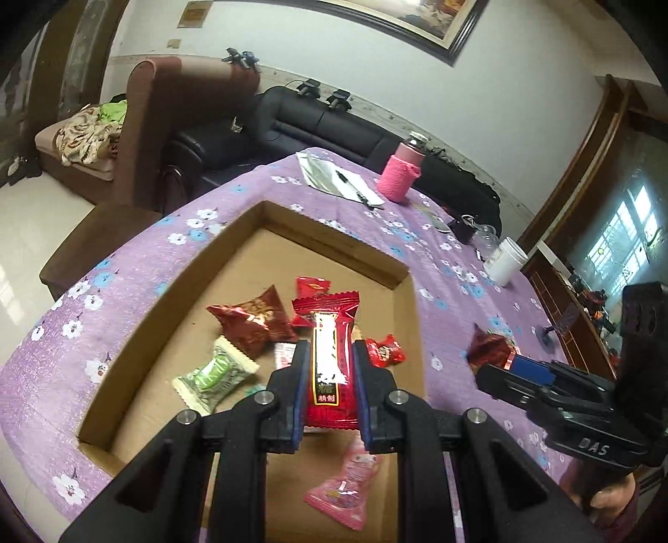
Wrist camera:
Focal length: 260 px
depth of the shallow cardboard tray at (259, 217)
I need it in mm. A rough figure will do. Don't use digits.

two hundred ninety-five millimetres

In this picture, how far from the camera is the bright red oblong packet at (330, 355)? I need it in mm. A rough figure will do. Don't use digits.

one hundred twelve millimetres

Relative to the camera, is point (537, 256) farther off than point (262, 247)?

yes

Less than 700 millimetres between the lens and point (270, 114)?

no

